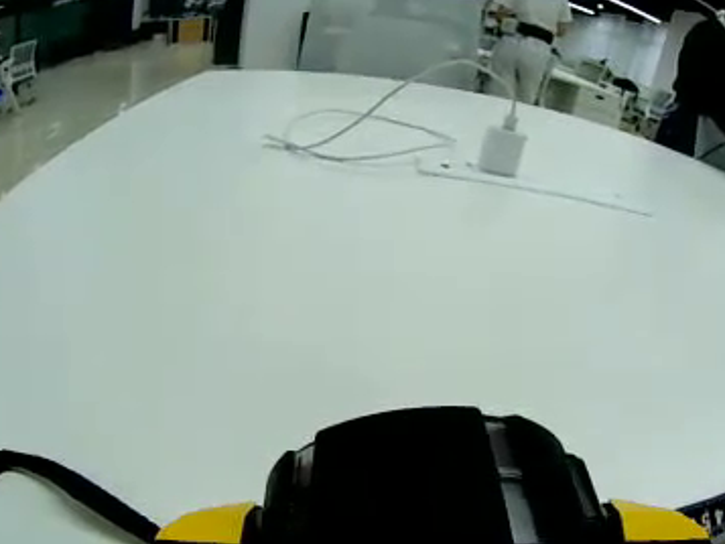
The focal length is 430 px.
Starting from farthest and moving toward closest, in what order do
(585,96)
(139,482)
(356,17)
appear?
(585,96) → (356,17) → (139,482)

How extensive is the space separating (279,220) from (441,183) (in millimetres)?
173

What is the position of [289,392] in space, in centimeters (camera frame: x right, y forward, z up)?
(-3.4, 18.8, -5.3)

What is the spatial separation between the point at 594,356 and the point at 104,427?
26.2cm

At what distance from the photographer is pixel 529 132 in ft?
2.186

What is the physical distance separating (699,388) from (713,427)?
3.3cm

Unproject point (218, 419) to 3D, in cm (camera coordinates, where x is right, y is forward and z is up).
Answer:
(-6.4, 17.1, -6.1)

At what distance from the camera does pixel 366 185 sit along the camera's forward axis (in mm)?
383

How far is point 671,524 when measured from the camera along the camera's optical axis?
66mm

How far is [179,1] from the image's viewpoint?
13.242ft

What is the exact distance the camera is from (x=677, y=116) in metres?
1.050

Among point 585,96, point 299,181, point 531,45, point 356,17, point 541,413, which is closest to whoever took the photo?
point 541,413

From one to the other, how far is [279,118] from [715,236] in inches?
24.31

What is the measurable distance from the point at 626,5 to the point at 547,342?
21.998 feet

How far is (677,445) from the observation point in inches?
6.54

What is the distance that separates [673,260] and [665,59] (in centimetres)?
623.8

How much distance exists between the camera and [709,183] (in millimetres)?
729

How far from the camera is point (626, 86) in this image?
12.940 feet

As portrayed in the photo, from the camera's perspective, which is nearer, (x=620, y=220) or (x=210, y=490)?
(x=210, y=490)

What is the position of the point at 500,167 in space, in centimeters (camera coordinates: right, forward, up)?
(14.5, 44.0, 11.6)

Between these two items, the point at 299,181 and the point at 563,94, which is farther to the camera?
the point at 563,94

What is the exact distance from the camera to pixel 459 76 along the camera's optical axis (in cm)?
99.5

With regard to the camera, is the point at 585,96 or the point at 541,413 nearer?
the point at 541,413
